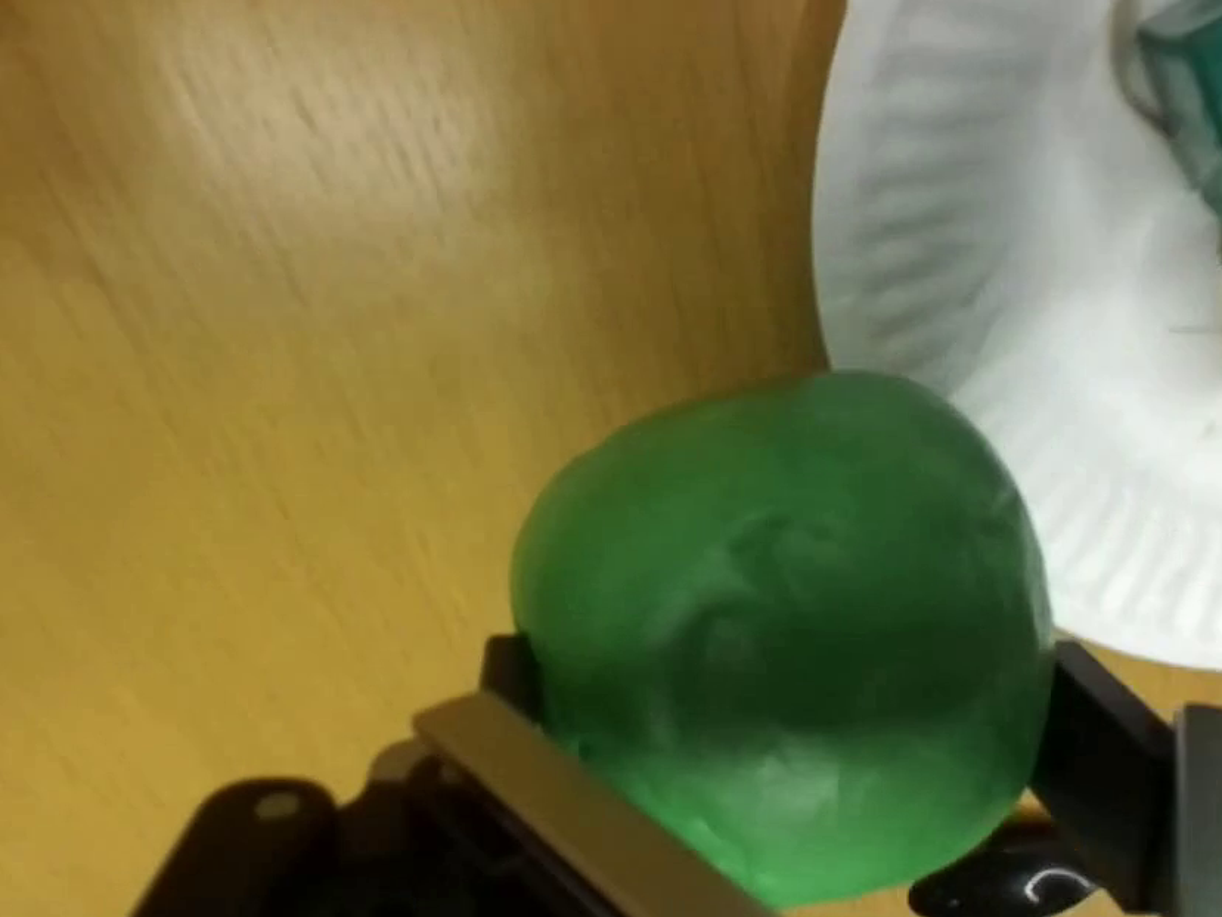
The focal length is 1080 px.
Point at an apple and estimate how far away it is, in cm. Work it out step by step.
Pixel: (785, 635)
Endpoints: (542, 711), (1043, 578)
Size in the image = sqrt((1043 - 542)^2 + (711 - 578)^2) = 518 px
Real size ≈ 6.9 cm
Distance = focal length * real size / size in the image = 1080 * 6.9 / 518 = 14.4 cm
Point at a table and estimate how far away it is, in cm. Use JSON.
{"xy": [298, 591], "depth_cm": 26.5}
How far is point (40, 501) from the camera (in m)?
0.254
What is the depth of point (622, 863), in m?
0.094
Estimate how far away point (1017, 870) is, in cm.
29.0
